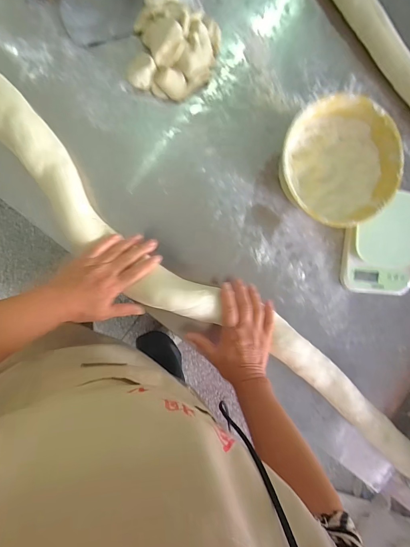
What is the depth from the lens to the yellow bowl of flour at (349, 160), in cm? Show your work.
Edge pixels: (341, 92), (341, 228)
Physical size across the view ≈ 24.0 cm
Size in the image = 228 - 92 = 136 px
Focal length ≈ 320 px
Depth = focal length · physical size / size in the image = 320 · 24.0 / 136 = 56.5 cm
